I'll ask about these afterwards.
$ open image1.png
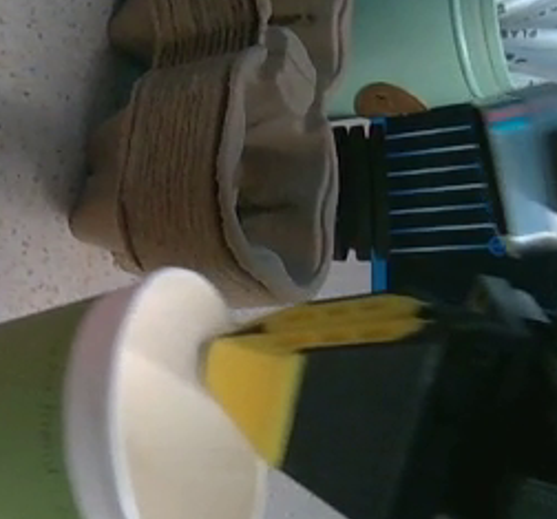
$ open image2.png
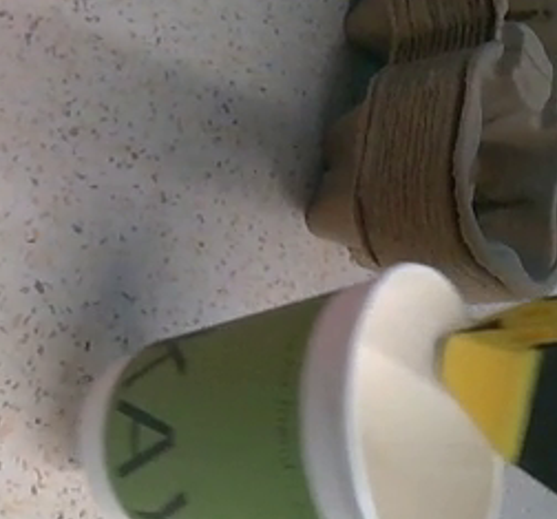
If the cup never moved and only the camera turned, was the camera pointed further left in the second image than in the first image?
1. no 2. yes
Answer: 2. yes
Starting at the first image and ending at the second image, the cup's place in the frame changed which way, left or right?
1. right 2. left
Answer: 1. right
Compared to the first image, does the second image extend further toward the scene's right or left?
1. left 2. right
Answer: 1. left
